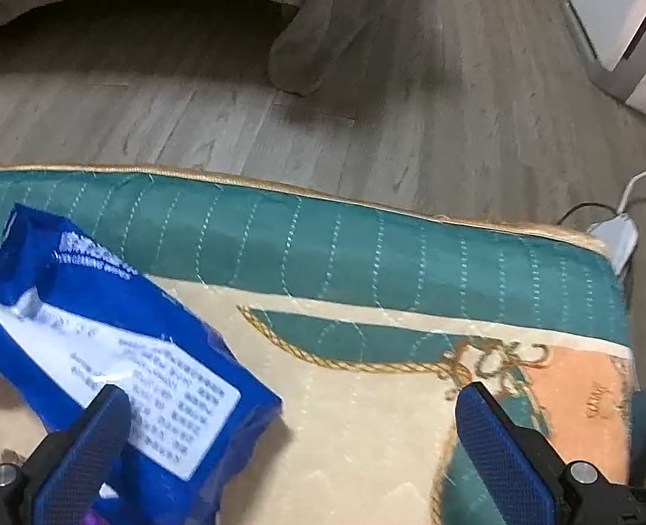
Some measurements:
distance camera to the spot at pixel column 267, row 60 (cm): 57.8
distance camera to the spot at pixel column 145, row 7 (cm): 64.5
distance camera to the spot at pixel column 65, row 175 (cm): 19.1
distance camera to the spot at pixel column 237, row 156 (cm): 49.7
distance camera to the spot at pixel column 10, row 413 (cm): 14.6
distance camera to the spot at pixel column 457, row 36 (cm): 65.2
